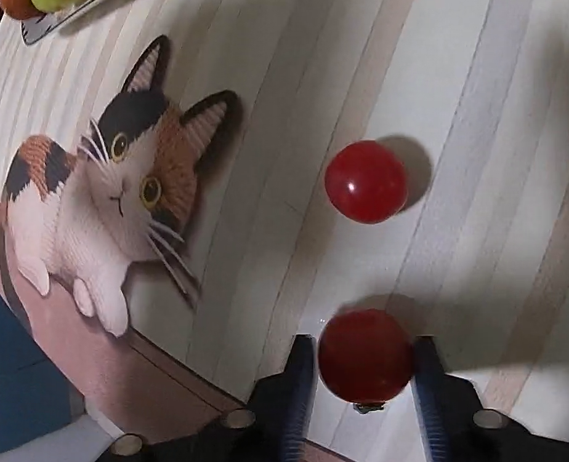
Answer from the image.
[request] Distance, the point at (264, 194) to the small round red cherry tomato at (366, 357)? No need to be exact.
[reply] ~8 centimetres
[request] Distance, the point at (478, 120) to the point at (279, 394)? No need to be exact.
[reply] ~11 centimetres
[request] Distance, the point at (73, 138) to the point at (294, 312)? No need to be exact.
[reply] ~19 centimetres
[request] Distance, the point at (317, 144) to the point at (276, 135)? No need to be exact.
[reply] ~2 centimetres
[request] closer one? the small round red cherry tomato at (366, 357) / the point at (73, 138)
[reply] the small round red cherry tomato at (366, 357)
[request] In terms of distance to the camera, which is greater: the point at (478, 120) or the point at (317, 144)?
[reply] the point at (317, 144)
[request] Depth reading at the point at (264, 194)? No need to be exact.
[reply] ~15 centimetres
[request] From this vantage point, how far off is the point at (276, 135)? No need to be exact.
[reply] ~15 centimetres
